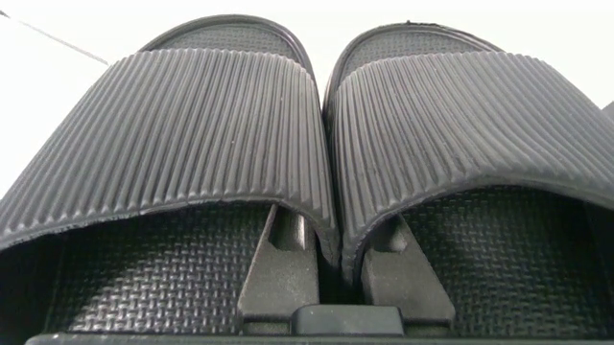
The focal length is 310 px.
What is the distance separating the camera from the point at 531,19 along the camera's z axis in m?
0.39

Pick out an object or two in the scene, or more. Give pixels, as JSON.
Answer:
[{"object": "black slippers", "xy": [230, 114]}]
